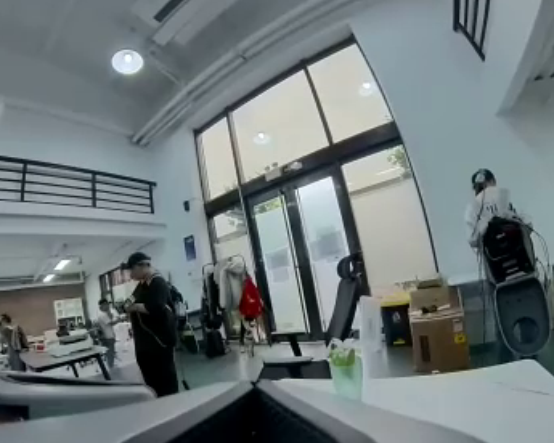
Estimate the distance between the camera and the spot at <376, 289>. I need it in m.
2.9 m
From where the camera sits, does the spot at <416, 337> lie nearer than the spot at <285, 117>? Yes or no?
yes
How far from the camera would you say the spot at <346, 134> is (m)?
3.2 m
